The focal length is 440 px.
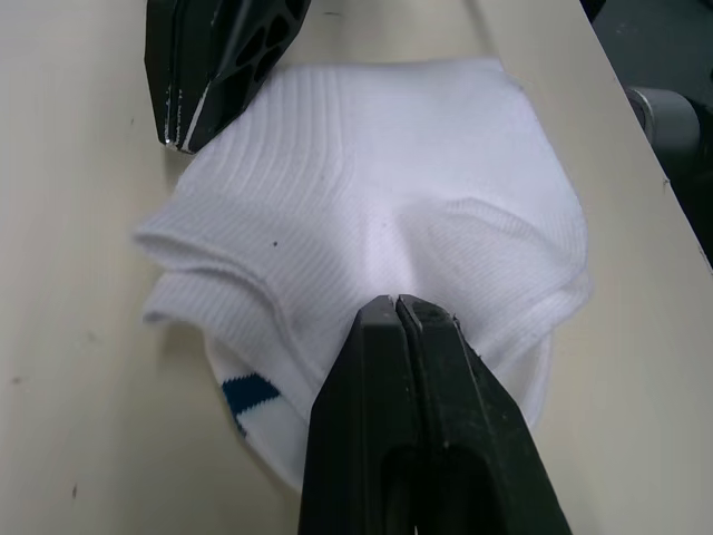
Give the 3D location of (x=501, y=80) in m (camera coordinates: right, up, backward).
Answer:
(0.044, 0.056, -0.131)

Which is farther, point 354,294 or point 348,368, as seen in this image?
point 354,294

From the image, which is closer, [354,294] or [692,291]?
[354,294]

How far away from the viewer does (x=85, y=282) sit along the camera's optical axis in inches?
4.45

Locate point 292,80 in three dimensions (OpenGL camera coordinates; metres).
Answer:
(-0.017, 0.049, -0.115)

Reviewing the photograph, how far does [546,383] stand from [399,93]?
0.278 ft

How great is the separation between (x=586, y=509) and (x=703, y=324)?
2.38 inches

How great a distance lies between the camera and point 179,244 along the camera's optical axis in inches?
3.43

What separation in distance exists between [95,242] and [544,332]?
4.52 inches

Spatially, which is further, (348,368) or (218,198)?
(218,198)

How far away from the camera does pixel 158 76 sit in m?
0.100

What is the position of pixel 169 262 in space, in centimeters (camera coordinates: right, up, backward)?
(-3.8, 0.1, -9.0)

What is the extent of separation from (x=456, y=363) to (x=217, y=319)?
45mm

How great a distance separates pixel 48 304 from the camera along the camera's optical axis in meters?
0.111

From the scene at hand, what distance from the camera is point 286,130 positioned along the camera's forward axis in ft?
0.355

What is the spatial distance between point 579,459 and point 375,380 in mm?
66

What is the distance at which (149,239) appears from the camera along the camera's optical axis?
0.091 metres

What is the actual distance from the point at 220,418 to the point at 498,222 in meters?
0.078

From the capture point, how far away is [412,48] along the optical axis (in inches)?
6.28

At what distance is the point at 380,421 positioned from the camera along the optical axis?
2.28 inches

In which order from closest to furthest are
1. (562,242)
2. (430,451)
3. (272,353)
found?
(430,451) < (272,353) < (562,242)

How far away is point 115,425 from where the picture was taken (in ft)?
0.325

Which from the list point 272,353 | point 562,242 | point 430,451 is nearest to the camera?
point 430,451
